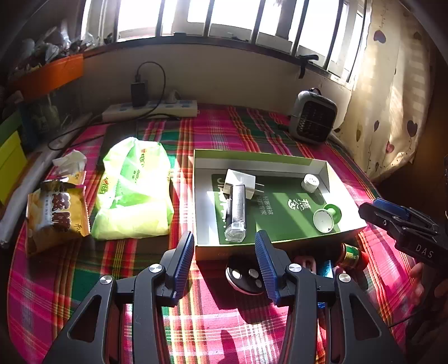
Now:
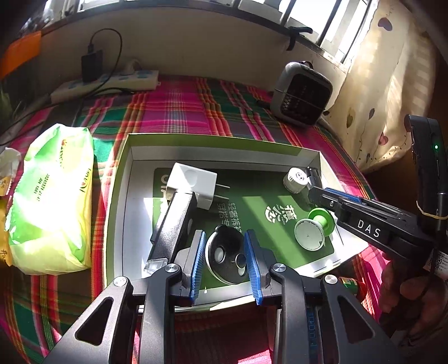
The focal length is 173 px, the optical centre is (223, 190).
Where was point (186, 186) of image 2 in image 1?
[238, 182]
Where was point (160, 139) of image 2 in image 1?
[216, 154]
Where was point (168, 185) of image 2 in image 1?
[226, 182]
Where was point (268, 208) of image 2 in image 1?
[289, 200]
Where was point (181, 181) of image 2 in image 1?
[234, 179]
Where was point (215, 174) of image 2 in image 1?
[254, 177]
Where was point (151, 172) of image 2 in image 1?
[209, 176]
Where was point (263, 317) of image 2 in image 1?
hidden
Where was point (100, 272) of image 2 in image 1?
[177, 236]
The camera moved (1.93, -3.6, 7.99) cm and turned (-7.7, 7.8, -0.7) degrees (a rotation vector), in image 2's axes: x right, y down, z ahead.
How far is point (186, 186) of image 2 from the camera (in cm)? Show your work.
Same point in image 1: (238, 182)
Lens distortion: small
Without the rotation = (238, 182) rotated by (7.7, -7.8, 0.7) degrees = (215, 158)
Parallax in x = 215 − 186 = 29 px
Pixels from centre = 215 − 223 = -8 px
Depth = (focal length × move right − pixels from centre × move ahead) / parallax = (173 × 1.93 − (-8) × 7.99) / 29 = (333.89 − (-63.92)) / 29 = 397.81 / 29 = 13.7 cm
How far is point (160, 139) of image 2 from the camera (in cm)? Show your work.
Same point in image 1: (216, 154)
Lens distortion: too large to triangulate
Estimated depth ≈ 15.5 cm
